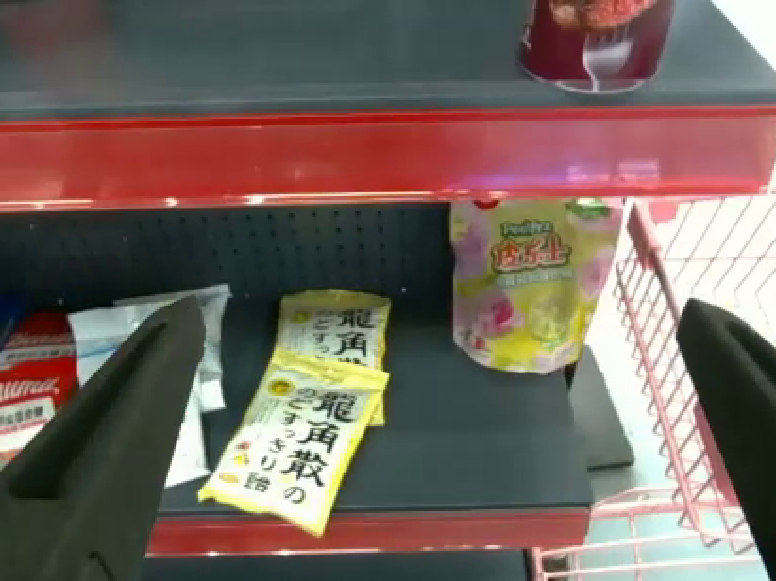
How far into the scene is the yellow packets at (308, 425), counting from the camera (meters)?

That's 0.641 m.

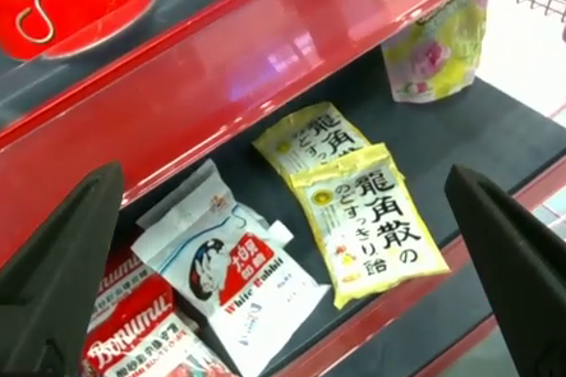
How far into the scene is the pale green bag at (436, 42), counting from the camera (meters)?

That's 0.565 m.

